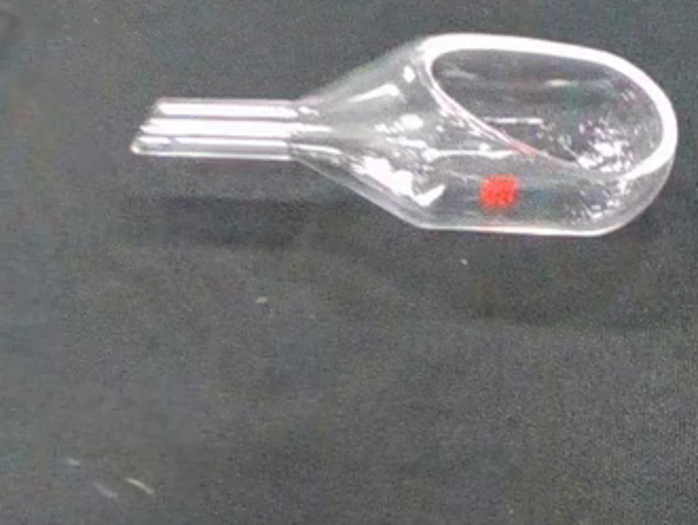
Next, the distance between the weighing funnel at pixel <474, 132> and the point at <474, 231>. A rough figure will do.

That's roughly 2 cm.

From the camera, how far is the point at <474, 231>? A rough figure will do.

About 26 cm.

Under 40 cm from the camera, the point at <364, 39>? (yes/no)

Yes.

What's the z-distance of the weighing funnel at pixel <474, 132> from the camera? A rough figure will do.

That's 27 cm.

